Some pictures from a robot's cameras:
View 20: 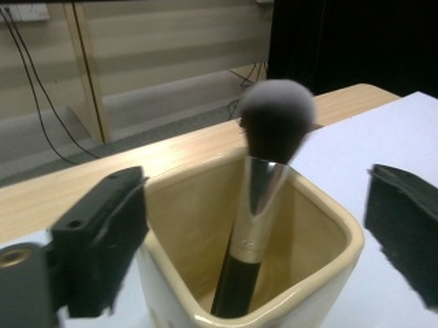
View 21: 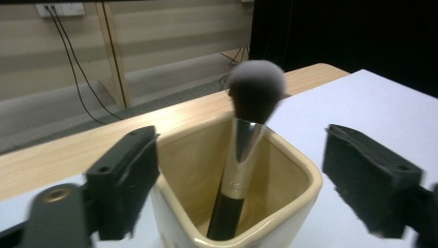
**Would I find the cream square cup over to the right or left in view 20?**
Right

